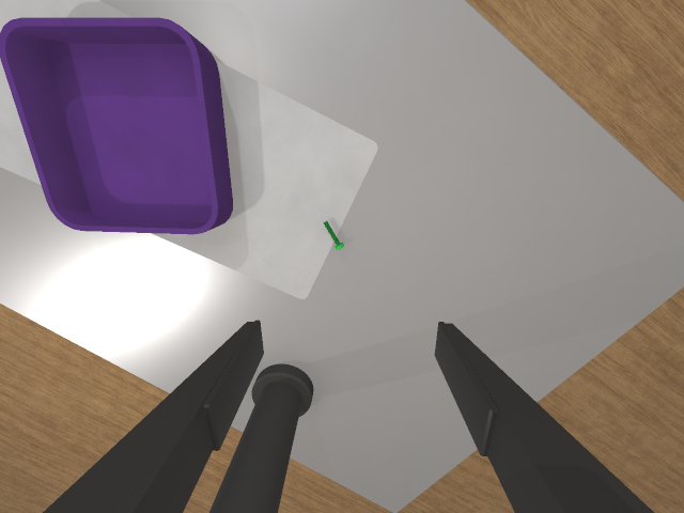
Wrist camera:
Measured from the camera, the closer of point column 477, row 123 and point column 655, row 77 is point column 477, row 123.
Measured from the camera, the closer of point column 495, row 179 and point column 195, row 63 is point column 195, row 63.
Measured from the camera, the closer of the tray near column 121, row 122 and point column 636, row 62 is the tray near column 121, row 122.
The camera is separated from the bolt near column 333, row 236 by 0.32 metres.
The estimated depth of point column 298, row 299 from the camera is 0.36 metres.
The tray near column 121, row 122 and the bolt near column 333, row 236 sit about 0.27 metres from each other.
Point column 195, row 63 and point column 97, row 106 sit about 0.14 metres from each other.
